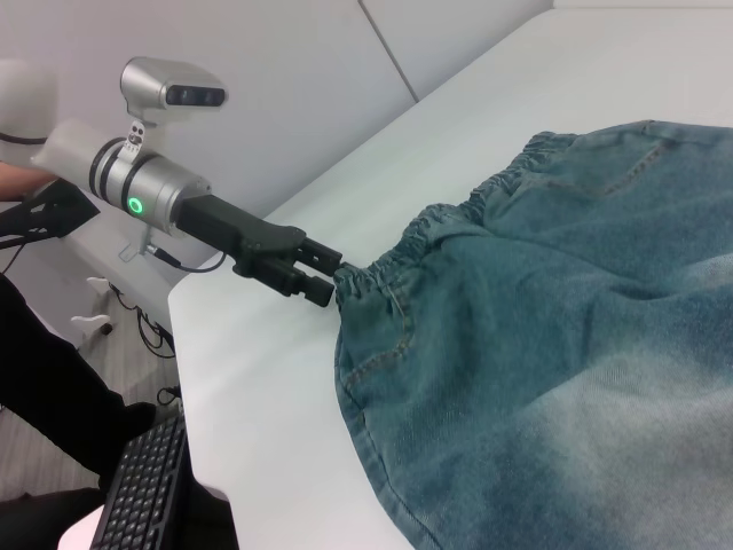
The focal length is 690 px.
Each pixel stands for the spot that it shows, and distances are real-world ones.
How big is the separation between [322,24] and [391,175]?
21.5 cm

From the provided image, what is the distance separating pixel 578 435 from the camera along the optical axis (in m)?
0.338

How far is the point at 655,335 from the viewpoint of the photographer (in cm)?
34.5

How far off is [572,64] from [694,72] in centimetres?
17.3

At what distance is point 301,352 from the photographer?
0.576 m

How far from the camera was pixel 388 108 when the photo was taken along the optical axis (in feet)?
2.957

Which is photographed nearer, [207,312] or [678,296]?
[678,296]

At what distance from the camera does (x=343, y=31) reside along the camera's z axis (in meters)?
0.841

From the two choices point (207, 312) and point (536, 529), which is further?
point (207, 312)

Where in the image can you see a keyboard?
(136,493)

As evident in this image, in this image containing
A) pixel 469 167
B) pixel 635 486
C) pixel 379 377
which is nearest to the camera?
pixel 635 486

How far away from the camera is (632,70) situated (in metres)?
0.630

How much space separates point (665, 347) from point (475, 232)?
20.3cm

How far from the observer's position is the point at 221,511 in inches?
19.88

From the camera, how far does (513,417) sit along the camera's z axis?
1.230 ft

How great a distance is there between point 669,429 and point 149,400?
6.966 ft

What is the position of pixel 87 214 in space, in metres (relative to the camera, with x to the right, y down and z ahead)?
(-0.609, -0.131, 1.486)

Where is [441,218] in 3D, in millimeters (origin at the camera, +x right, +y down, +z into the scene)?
(55, -47, 561)
